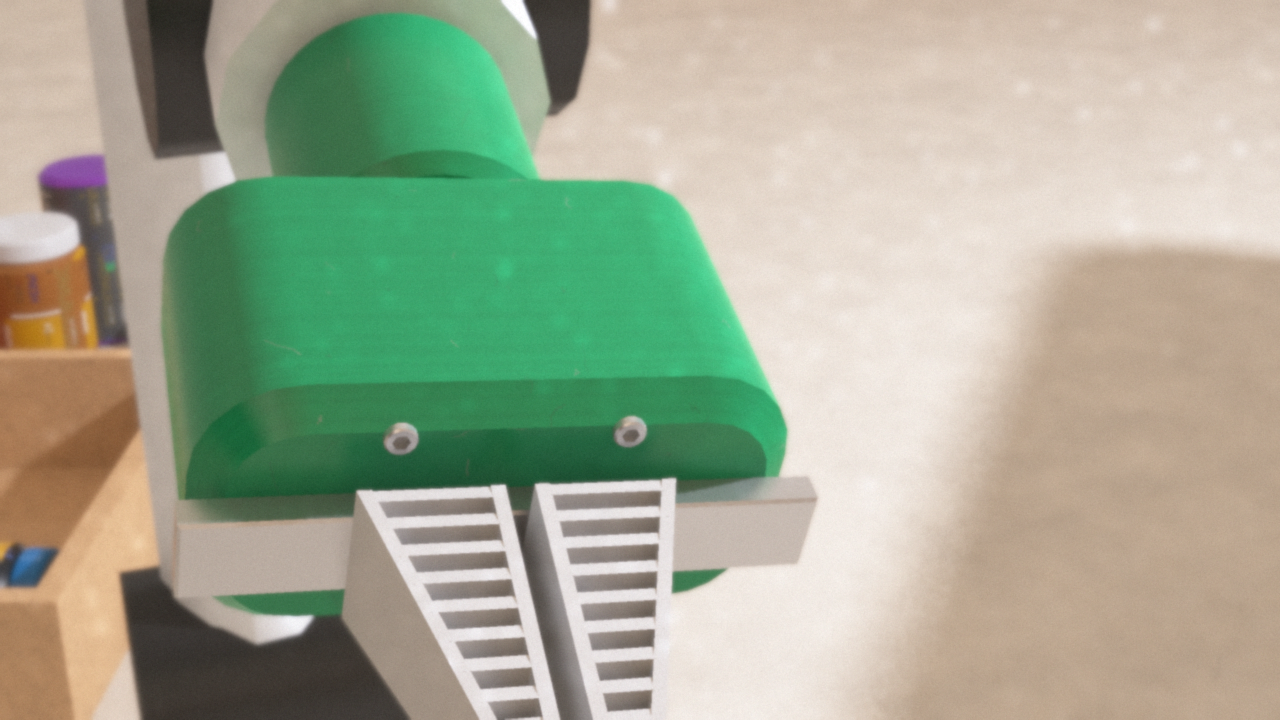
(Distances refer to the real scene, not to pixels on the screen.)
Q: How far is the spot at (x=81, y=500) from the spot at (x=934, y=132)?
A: 95.1 centimeters.
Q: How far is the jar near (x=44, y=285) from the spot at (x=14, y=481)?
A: 14.0 centimeters.
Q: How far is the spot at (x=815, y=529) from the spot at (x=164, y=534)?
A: 50.6 centimeters.
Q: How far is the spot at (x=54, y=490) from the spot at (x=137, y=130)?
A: 60.1 centimeters.
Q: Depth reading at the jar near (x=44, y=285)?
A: 122.4 centimeters.
